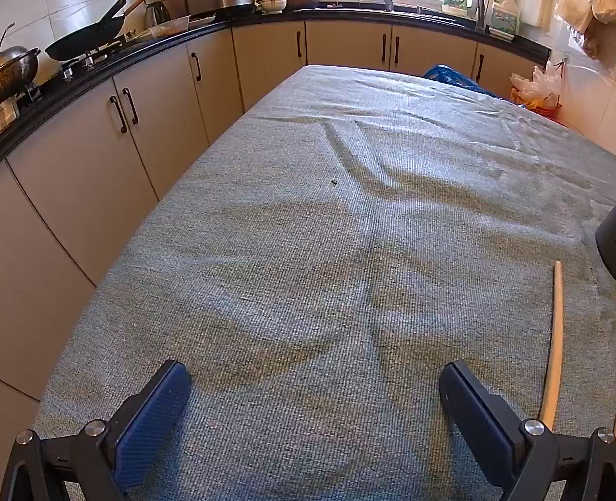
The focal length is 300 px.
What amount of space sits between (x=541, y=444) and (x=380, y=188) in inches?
6.45

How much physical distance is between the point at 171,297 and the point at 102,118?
0.81 m

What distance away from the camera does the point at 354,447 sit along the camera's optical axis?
88 millimetres

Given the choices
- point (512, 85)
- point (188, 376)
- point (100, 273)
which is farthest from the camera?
point (512, 85)

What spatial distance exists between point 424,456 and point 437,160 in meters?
0.20

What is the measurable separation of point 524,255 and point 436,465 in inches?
5.16

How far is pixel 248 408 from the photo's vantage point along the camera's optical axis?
99 mm

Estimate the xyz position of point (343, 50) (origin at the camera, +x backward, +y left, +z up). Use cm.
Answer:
(-108.3, -14.7, 88.0)

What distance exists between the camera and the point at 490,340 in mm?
113

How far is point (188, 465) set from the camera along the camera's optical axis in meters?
0.08

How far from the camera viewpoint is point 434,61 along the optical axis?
100.2 cm

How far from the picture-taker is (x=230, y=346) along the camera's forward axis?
0.380 feet

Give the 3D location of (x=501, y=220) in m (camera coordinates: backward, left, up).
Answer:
(-0.165, -0.127, 0.022)

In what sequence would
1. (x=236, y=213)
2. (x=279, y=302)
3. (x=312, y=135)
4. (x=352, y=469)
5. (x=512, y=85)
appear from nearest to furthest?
1. (x=352, y=469)
2. (x=279, y=302)
3. (x=236, y=213)
4. (x=312, y=135)
5. (x=512, y=85)

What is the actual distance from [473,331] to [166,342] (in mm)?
138

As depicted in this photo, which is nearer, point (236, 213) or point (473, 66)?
point (236, 213)

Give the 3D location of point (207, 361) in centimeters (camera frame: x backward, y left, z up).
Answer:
(-11.1, 4.2, -4.5)

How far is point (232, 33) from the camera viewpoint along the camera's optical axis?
1100 mm

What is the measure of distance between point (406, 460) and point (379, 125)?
0.829ft

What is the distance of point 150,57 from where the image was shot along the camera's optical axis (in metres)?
0.71

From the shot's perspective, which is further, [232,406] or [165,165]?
[165,165]

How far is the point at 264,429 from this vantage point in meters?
0.09
